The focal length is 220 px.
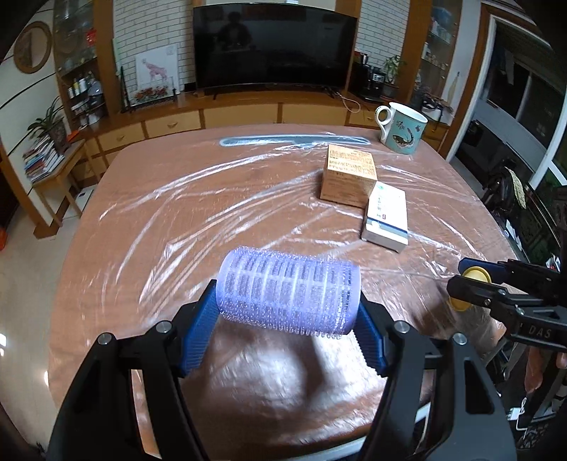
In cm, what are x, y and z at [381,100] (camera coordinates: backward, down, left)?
(-159.2, -121.6, -91.9)

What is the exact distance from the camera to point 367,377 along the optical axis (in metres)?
0.134

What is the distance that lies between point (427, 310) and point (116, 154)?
6.570 feet

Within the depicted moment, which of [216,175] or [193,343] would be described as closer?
[193,343]

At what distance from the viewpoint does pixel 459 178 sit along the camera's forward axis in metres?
0.341

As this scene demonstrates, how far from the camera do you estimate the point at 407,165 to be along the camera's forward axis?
13.09 inches

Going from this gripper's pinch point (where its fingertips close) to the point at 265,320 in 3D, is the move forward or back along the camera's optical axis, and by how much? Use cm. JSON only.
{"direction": "back", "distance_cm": 3.3}

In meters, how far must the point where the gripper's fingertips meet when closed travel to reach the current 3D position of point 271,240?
0.085

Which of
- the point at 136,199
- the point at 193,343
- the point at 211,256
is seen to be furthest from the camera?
the point at 136,199

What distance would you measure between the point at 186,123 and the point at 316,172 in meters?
1.475

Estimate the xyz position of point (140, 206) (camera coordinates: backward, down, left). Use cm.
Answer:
(-22.8, -3.2, 17.5)

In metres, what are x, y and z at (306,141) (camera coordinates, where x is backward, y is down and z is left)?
(-0.340, -0.151, -0.042)

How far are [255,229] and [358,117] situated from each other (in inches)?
72.06

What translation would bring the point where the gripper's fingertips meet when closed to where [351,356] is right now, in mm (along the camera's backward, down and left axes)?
(-15, 63, -55)

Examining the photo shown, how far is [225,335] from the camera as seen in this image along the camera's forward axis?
0.151 metres

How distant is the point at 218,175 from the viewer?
0.268 metres

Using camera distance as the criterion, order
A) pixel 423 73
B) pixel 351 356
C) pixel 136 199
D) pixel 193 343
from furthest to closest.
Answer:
pixel 423 73, pixel 136 199, pixel 351 356, pixel 193 343

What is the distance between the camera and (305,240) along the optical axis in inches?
8.37

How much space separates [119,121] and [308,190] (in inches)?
71.56

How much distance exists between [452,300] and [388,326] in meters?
0.120

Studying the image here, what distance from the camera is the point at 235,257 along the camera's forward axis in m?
0.108

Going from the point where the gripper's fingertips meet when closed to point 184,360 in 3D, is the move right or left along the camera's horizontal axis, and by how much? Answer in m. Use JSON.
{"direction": "left", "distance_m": 0.034}

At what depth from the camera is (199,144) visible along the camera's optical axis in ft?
1.048

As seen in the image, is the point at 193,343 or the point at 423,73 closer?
the point at 193,343

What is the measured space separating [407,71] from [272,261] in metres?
2.604

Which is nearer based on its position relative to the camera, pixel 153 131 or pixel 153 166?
pixel 153 166

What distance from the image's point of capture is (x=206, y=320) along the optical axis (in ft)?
0.291
